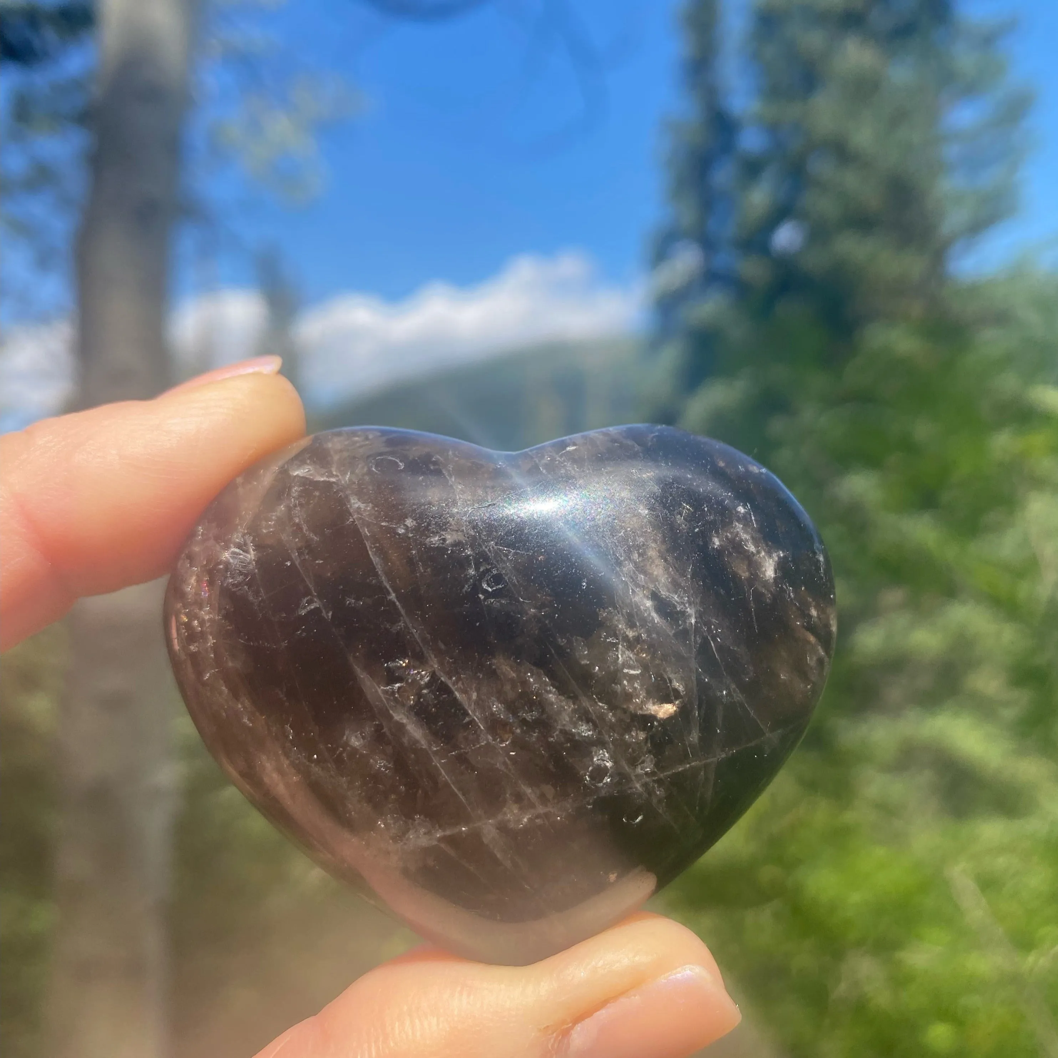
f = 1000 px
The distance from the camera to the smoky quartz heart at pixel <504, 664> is 87 millimeters.
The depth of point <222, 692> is 91 millimeters.
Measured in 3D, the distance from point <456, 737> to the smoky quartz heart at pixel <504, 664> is 8 millimeters.
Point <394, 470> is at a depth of 93 millimeters.
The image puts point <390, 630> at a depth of 87 millimeters.
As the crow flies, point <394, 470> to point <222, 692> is 25 millimeters.
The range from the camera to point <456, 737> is 87 millimeters.
